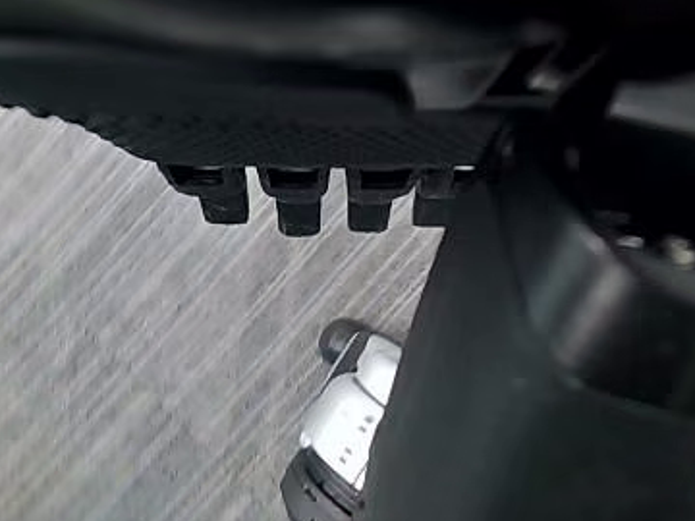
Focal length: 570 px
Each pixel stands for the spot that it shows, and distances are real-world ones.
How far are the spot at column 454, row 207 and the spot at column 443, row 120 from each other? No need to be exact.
1 cm
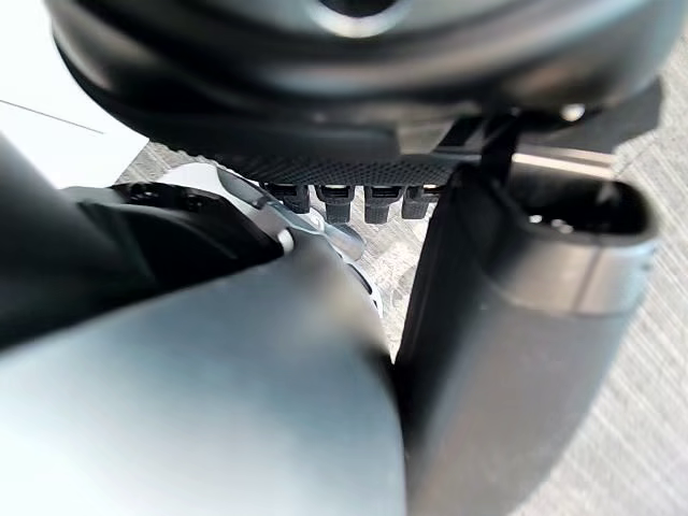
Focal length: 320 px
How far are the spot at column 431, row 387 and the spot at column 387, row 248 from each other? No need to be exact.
54 cm
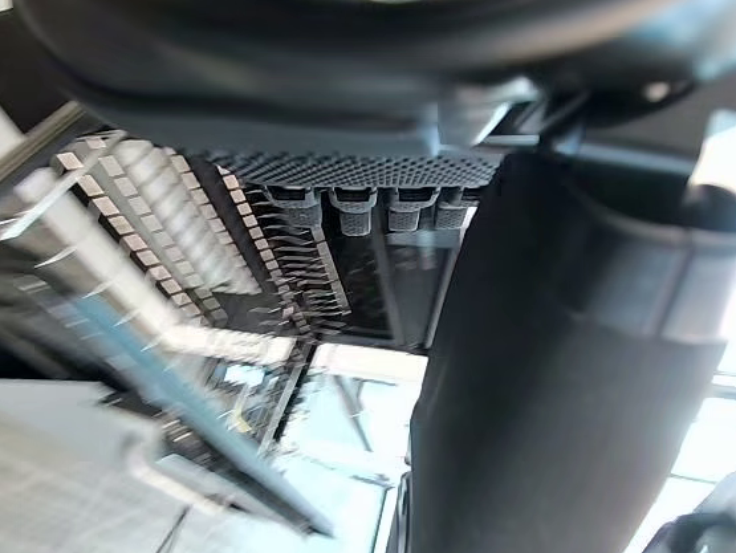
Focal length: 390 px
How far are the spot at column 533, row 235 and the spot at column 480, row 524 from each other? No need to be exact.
4 cm
